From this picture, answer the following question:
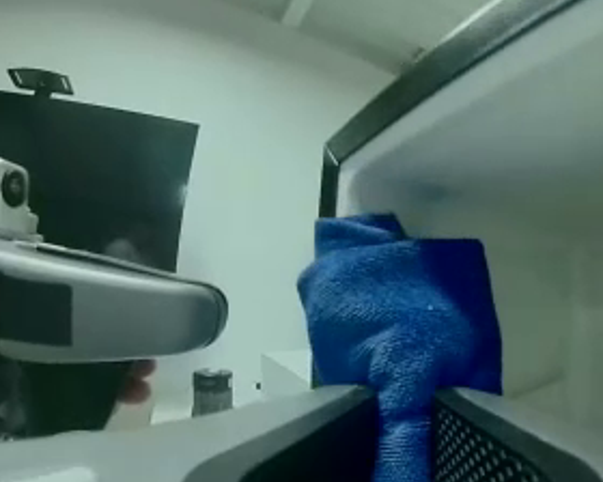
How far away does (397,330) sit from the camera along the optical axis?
10.2 centimetres

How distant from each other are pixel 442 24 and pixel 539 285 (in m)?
2.263

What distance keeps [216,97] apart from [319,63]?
2.257 ft

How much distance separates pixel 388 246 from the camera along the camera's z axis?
0.114m

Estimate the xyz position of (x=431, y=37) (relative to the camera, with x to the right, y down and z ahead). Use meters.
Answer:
(0.818, -1.423, 1.876)

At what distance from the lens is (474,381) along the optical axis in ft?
0.314

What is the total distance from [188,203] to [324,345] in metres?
1.507

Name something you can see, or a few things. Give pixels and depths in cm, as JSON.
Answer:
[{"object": "crumpled blue microfibre cloth", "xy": [397, 392], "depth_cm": 9.6}]

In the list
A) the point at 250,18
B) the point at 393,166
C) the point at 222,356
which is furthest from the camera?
the point at 250,18

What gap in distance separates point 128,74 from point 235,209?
878mm

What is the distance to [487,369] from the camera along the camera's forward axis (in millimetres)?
98

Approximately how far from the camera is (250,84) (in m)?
1.710

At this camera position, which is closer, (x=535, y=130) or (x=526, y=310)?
(x=535, y=130)

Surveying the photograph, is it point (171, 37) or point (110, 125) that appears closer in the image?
point (110, 125)

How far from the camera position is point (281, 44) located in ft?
5.954

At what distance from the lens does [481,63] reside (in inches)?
2.84

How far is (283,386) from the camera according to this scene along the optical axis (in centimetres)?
63.4

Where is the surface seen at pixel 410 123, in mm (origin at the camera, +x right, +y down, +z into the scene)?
(36, -41, 104)
